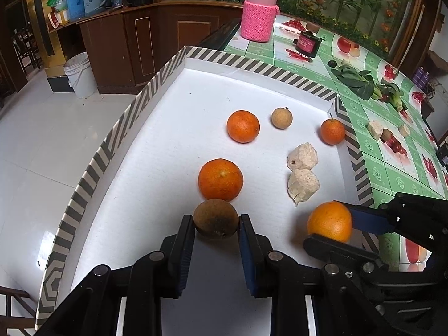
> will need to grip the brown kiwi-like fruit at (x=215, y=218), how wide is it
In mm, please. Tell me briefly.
Approximately 27 millimeters.
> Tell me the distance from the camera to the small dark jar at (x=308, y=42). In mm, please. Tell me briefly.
That's 344 millimeters.
